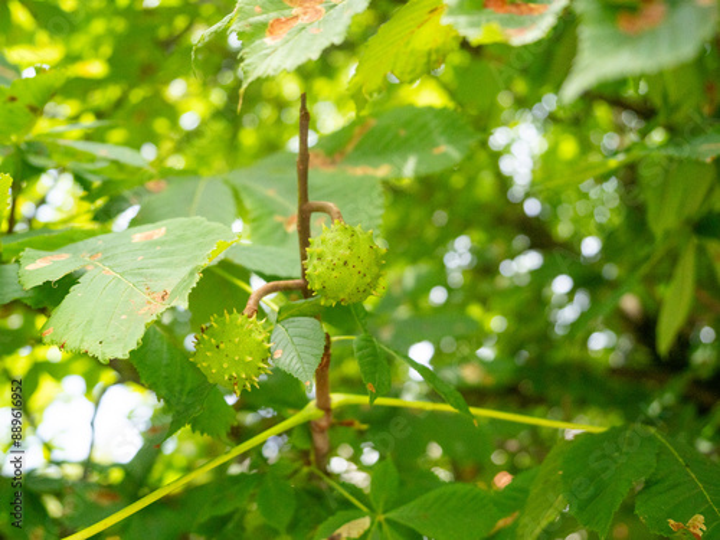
Can you tell whether the green spiky chestnut husk located at (344, 264) is broader than 4.1 in? Reply YES or NO.
NO.
To grasp the palmate green leaf located at (121, 282), what opening width is needed? No need to be exact.
2 in.
Estimate how far the palmate green leaf located at (121, 282) lies from the green spiky chestnut husk located at (344, 264) in the physical scene. No need to be exact.
5 in.
